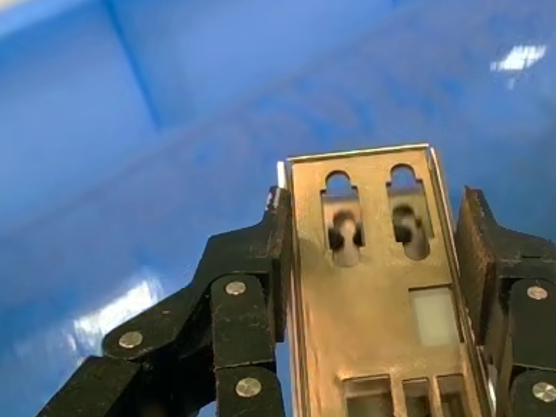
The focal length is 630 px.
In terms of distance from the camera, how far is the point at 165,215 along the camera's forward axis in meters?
0.240

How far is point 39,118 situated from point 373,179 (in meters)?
0.125

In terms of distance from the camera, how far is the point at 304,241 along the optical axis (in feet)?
0.540

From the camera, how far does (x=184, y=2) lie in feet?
0.763

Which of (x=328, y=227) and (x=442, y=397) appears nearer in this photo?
(x=442, y=397)

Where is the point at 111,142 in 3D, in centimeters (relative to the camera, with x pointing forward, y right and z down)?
(25.0, -6.4, -2.6)

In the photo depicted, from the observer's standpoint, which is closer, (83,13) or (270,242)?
(270,242)

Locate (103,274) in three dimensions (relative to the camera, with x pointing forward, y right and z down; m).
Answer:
(0.227, -0.060, 0.023)

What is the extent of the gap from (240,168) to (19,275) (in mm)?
88

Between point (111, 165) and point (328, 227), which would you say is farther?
point (111, 165)

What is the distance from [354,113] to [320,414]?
151mm

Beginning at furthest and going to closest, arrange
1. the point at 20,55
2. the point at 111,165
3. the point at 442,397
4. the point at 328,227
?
the point at 111,165, the point at 20,55, the point at 328,227, the point at 442,397

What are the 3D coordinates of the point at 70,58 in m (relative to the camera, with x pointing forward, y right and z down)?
(0.222, -0.070, -0.052)

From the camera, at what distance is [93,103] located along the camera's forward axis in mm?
237

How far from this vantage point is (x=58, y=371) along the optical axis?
205 millimetres

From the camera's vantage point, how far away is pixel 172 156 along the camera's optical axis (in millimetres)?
258

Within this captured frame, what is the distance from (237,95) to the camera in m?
0.271

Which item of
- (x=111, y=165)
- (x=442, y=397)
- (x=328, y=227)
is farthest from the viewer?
(x=111, y=165)

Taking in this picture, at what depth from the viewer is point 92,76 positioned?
230 mm

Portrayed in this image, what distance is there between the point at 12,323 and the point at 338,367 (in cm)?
12.8

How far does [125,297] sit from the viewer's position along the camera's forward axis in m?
0.220

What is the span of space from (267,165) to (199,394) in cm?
13.7

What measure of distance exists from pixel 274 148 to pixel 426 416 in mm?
142
